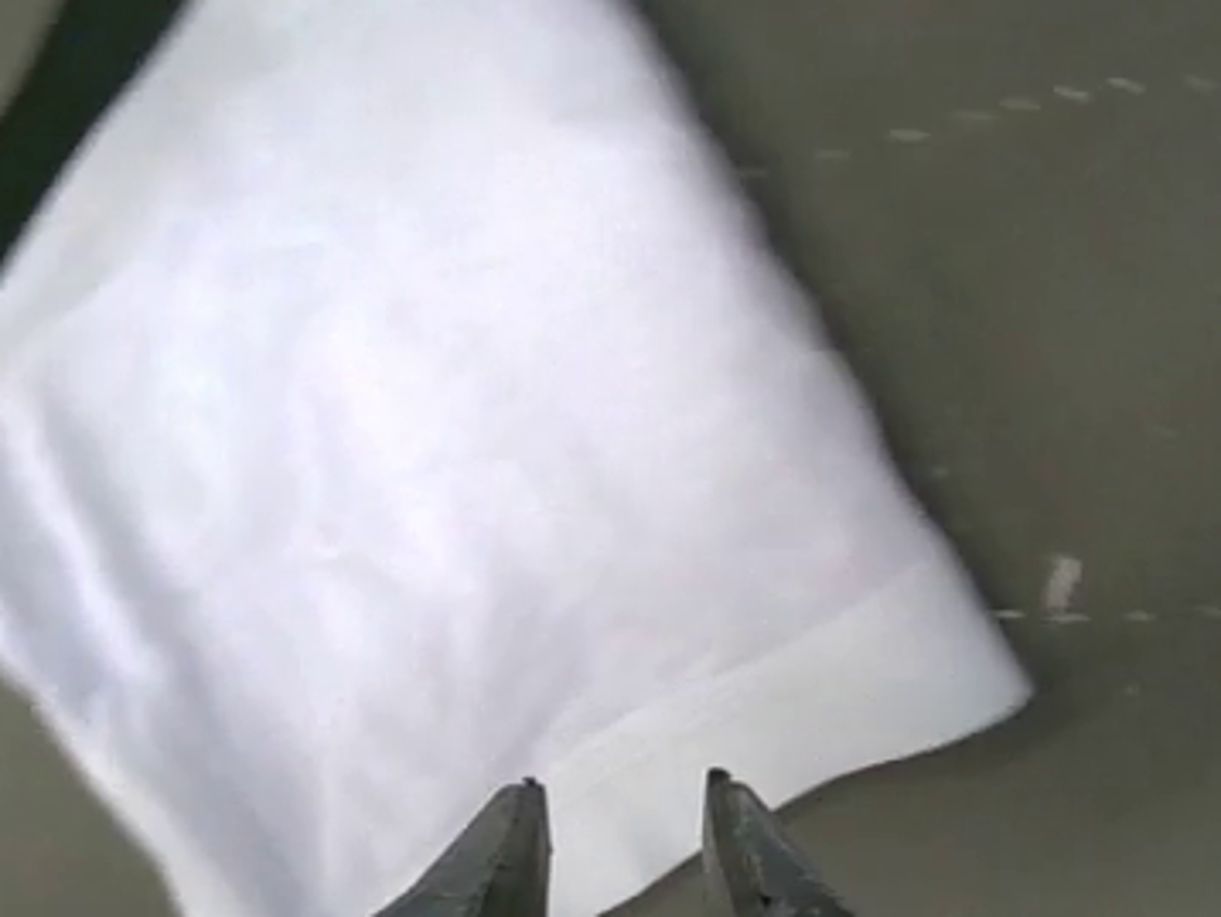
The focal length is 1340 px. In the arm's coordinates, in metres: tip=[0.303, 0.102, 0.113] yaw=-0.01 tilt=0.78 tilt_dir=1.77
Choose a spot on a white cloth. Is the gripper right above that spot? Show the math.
White cloth: at (390, 451)
Where the gripper would land: (725, 699)
Offset right in the image ≈ -0.064 m
Offset up in the image ≈ 0.042 m
Image right, in the arm's axes = (cos(yaw), sin(yaw)) = (cos(-0.01), sin(-0.01)) = (1.000, -0.010)
Image up, in the arm's axes = (-sin(yaw), cos(yaw)) = (0.010, 1.000)
Move = offset right · image right + offset up · image up = -0.064 · (1.000, -0.010) + 0.042 · (0.010, 1.000) = (-0.064, 0.043) m
Target = tip + move = (0.303, 0.102) + (-0.064, 0.043) = (0.239, 0.145) m
Distance to move = √((-0.064)² + 0.043²) = 0.077 m
Lined up (within 0.02 m)? 0.077 ≥ 0.02, so no
